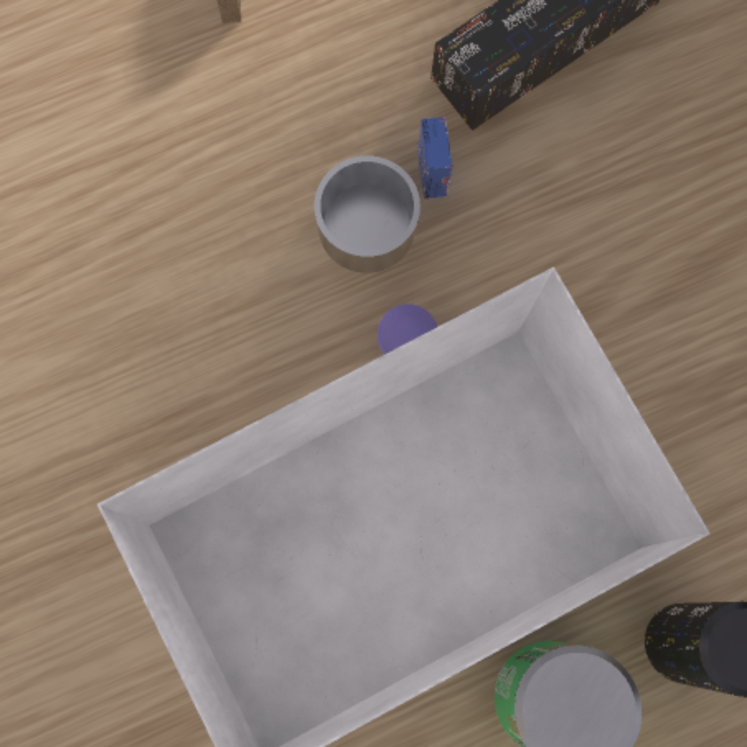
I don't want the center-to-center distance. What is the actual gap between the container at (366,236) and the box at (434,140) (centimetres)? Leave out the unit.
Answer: 1.0
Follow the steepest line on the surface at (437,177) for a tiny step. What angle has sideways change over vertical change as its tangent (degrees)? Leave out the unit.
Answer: 0
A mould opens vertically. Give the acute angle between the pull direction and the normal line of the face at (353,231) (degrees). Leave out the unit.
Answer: 0
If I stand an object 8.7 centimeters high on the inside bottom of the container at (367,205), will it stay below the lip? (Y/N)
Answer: N
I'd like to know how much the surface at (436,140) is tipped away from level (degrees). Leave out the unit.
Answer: 0
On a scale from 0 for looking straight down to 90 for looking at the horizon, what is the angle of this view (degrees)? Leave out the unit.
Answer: 12
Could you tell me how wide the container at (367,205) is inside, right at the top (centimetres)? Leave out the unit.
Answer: 6.5
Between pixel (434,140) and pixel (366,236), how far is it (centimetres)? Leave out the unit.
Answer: 8.7
